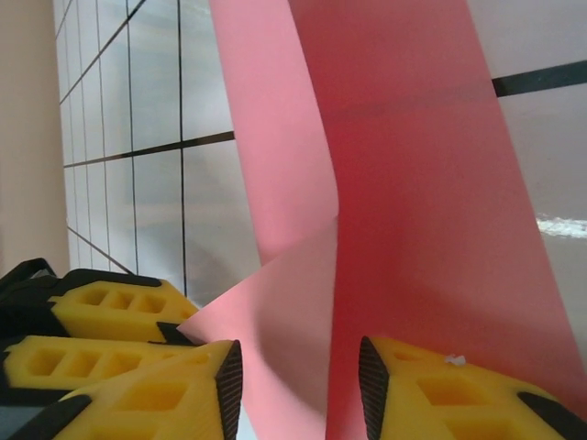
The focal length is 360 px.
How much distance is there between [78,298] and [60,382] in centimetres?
3.9

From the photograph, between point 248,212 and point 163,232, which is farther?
point 163,232

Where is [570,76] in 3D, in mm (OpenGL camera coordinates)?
(50, 27, -65)

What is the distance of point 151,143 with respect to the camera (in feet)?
0.805

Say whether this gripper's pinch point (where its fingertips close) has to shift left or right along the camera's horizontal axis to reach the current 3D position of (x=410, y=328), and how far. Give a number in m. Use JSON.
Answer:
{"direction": "right", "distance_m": 0.029}

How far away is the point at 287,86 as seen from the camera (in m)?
0.128

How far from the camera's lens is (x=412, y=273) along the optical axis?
9.3 centimetres

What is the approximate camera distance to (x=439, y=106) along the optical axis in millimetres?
84

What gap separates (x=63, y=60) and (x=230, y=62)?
509 millimetres

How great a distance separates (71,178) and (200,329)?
52.5 cm

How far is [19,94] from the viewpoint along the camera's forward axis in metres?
0.586

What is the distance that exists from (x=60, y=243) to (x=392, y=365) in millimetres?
706

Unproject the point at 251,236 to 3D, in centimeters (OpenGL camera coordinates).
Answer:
(-1.7, -0.6, -15.3)

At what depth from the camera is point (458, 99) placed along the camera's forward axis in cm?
8.1

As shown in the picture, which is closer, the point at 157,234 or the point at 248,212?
the point at 248,212

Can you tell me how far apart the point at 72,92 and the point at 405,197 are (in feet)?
1.755

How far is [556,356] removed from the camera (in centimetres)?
6.9

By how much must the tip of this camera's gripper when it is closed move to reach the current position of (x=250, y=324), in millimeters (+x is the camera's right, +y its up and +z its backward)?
(-16, 2, -24)

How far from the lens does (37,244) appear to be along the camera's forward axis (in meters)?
0.616

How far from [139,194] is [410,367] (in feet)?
0.823

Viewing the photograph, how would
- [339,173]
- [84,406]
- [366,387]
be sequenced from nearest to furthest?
1. [84,406]
2. [366,387]
3. [339,173]

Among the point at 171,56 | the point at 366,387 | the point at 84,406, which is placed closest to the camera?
the point at 84,406

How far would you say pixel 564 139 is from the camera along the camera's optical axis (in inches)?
2.61

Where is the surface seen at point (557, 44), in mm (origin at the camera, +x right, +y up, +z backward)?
(49, 33, -66)

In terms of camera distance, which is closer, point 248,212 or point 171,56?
point 248,212

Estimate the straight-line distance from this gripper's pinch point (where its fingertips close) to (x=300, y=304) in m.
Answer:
0.020

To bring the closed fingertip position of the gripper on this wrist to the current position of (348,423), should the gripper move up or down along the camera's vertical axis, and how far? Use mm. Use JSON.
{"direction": "down", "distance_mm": 29}
